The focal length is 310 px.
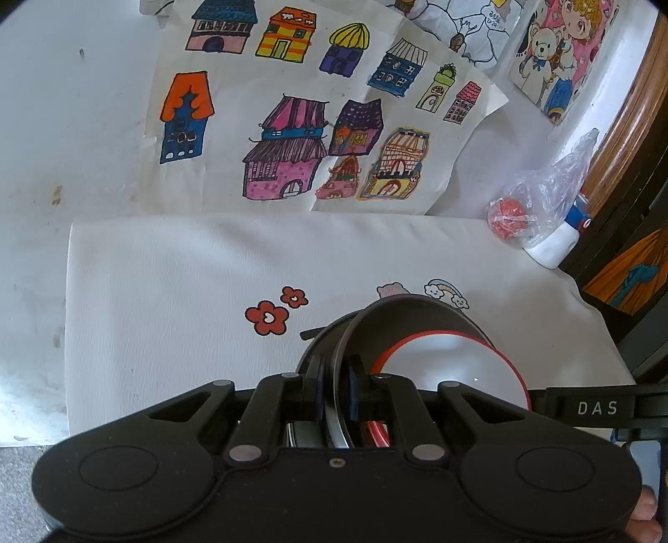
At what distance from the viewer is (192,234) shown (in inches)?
9.73

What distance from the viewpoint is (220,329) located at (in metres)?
0.20

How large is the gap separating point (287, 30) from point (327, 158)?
13.9 centimetres

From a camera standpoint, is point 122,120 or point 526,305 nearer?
point 122,120

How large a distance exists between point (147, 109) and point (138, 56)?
0.05 meters

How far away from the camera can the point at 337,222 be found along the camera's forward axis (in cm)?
33.8

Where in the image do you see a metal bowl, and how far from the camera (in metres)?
[413,318], 0.180 metres

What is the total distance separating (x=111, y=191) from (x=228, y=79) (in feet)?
0.44

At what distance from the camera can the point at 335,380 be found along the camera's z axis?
0.419 feet

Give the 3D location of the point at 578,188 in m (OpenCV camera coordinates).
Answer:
(0.389, -0.163, 0.375)

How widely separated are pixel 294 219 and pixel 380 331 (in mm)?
183

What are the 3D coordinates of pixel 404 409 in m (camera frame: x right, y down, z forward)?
(0.018, 0.032, 0.078)

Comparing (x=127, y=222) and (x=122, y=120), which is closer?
(x=122, y=120)

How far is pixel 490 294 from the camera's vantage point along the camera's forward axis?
35.7 cm

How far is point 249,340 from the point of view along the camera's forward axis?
20.3 cm

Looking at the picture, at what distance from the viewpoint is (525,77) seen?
30.1 cm

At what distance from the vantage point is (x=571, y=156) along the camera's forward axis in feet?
1.17

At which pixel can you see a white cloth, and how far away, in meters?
(167, 293), 0.202 meters
